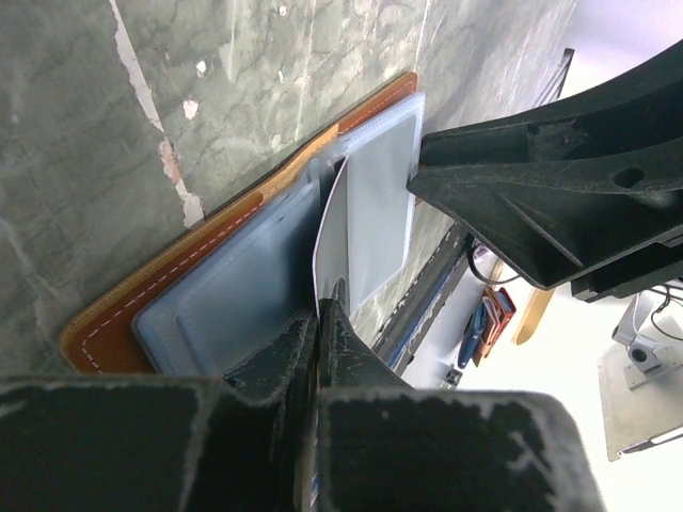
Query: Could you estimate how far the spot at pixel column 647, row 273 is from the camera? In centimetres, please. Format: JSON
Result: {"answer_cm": 16.7}
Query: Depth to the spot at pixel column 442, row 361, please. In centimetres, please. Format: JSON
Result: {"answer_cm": 65.6}
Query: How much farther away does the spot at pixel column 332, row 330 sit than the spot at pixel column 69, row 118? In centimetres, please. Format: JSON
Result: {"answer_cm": 4.6}
